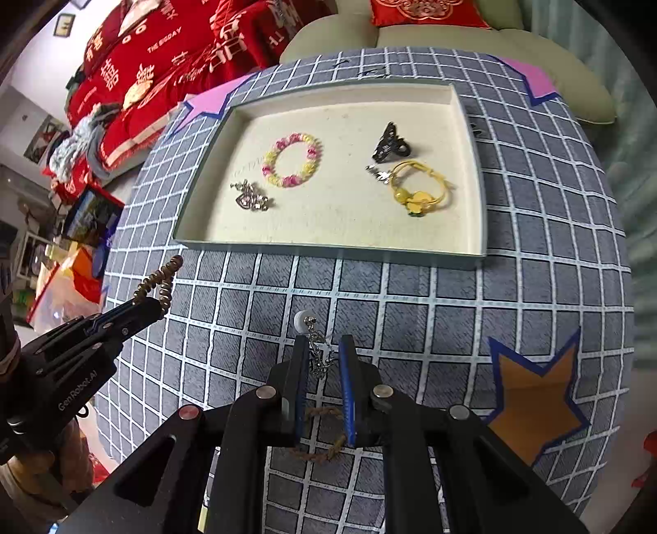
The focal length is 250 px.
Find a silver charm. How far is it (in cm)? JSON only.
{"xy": [250, 199], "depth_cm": 24.9}
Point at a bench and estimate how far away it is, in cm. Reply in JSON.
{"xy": [451, 328], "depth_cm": 17.1}
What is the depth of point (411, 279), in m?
0.190
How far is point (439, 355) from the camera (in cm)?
17.0
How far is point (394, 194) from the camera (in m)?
0.198
